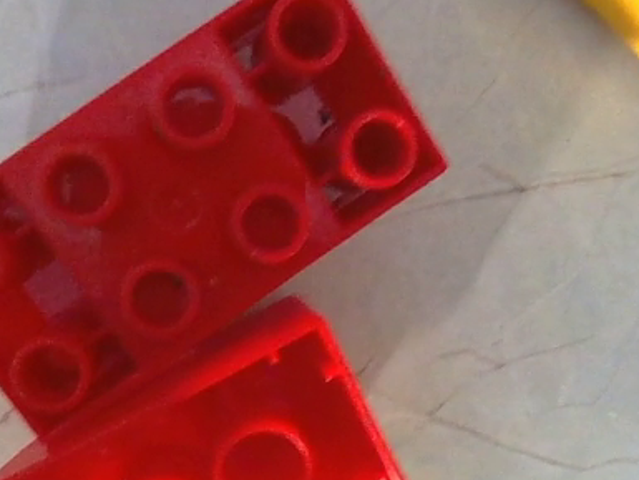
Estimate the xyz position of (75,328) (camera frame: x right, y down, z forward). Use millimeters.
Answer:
(-30, 11, 77)

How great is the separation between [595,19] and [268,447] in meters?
0.083

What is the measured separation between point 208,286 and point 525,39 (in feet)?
0.213

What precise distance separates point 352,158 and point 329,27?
0.016 meters

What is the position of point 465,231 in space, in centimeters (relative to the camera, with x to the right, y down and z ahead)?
(2.3, -0.1, 10.7)

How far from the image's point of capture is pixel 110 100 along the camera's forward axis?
0.250 ft

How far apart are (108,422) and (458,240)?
6.1cm

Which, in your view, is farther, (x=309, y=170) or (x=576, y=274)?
(x=576, y=274)

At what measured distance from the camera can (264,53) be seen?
0.262 ft

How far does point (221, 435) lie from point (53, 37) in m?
0.061

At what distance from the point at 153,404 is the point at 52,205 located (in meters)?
0.027

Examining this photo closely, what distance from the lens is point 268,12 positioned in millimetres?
82

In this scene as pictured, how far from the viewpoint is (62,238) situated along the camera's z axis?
7.6 cm

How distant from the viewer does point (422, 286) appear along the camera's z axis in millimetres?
107

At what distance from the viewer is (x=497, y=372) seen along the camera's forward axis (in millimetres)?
110

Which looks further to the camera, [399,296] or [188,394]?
[399,296]

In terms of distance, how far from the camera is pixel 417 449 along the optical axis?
0.357ft

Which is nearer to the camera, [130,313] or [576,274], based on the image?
[130,313]

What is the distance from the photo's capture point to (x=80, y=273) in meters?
0.077

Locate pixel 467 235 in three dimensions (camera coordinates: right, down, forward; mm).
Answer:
(24, -1, 108)

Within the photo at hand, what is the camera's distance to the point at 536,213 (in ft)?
0.360
